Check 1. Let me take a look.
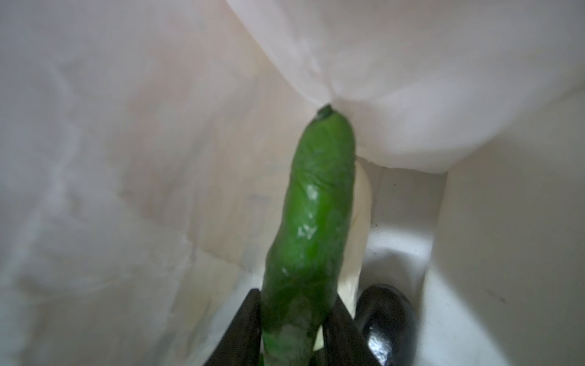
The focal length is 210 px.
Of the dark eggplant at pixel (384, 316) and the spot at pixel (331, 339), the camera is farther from the dark eggplant at pixel (384, 316).
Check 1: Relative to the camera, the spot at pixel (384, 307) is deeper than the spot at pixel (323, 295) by 0.08 m.
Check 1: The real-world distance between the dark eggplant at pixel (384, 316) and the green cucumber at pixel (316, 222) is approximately 0.13 m.
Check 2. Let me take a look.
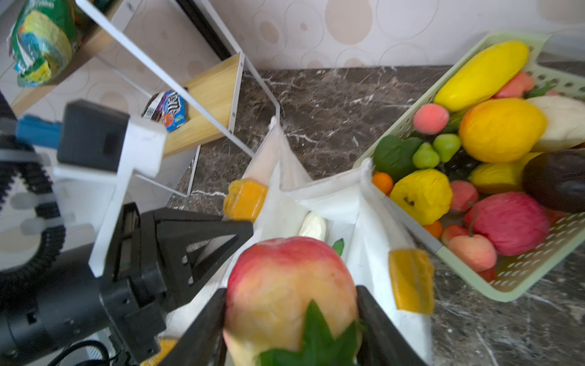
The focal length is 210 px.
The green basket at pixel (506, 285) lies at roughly 0.21 m from the camera.
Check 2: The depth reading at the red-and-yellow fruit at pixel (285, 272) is 0.08 m.
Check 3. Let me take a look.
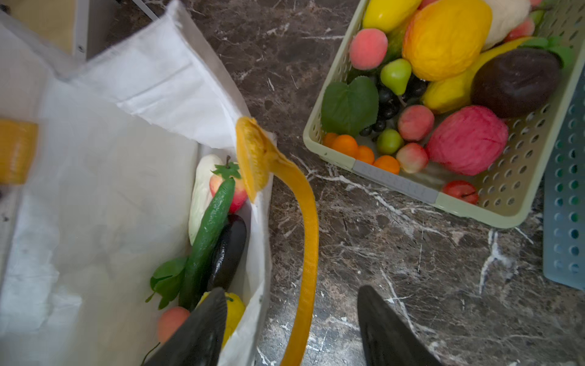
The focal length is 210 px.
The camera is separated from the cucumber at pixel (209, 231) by 0.25 m.
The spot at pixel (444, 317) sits 0.24 m from the camera.
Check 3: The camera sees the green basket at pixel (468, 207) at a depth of 0.18 m.
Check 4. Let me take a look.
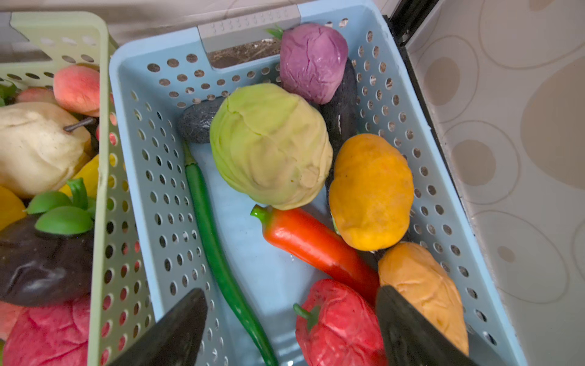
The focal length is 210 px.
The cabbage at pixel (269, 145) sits 0.13 m from the camera.
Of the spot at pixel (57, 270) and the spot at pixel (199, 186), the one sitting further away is the spot at pixel (199, 186).
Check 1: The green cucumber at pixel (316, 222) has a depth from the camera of 0.05 m.
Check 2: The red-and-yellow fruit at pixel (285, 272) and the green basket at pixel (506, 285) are 0.27 m apart.
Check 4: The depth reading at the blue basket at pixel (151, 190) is 0.14 m.
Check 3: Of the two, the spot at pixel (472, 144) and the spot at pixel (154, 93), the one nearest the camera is the spot at pixel (154, 93).
